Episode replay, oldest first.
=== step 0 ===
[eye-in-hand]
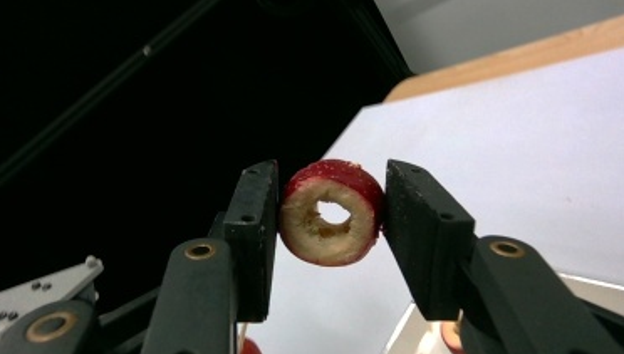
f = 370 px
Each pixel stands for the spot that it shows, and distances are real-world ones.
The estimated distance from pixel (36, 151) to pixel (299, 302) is 114 cm.
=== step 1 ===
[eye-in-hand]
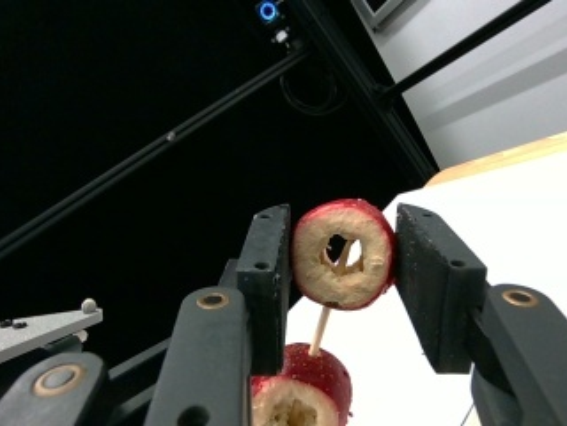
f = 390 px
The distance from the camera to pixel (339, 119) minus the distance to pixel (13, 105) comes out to 40 cm.
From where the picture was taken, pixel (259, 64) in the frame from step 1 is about 148 cm away.
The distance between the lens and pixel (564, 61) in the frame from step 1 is 124 cm.
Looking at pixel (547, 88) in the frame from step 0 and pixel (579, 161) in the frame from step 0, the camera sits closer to pixel (579, 161) in the frame from step 0.
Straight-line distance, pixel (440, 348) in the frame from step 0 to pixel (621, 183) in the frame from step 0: 15 cm.
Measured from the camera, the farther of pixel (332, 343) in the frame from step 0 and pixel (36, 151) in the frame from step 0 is pixel (36, 151) in the frame from step 0.
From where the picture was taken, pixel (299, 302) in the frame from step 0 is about 37 cm away.
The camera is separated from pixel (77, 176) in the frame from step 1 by 122 cm.
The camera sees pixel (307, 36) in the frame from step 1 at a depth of 150 cm.
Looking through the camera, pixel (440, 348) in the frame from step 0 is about 23 cm away.
